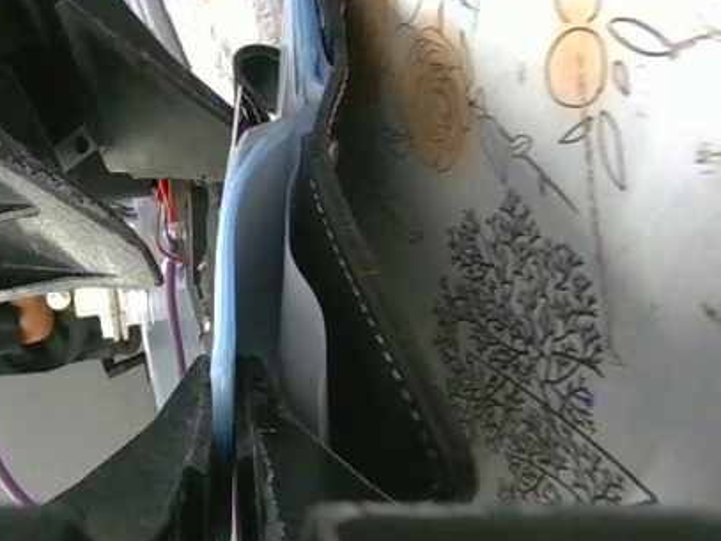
Between the wallet at x=374, y=339 and pixel x=564, y=408, how far is it? In centimeters, please. Tell me briefly.
Answer: 3.3 cm
Between pixel x=68, y=352 and pixel x=438, y=27, how far is it? In centimeters, please. Tell me briefly.
Answer: 162.6 cm
Between pixel x=532, y=327 and pixel x=351, y=48, how far is it? In centimeters, please. Tell me briefly.
Answer: 8.8 cm
Between pixel x=495, y=59 and pixel x=507, y=258, how far is it? In centimeters, please. Tell me briefly.
Answer: 3.3 cm
Range to the wallet at x=374, y=339? In centimeters, please. Answer in a sentence.
Answer: It's 11.7 cm away.
Which has more distance from the camera: pixel x=351, y=48 or pixel x=495, y=59? Answer in a sentence.
Answer: Pixel x=351, y=48 is further away.
Which one is less deep in the scene, pixel x=438, y=27 or pixel x=68, y=352? Answer in a sentence.
Answer: It looks like pixel x=438, y=27 is nearer.
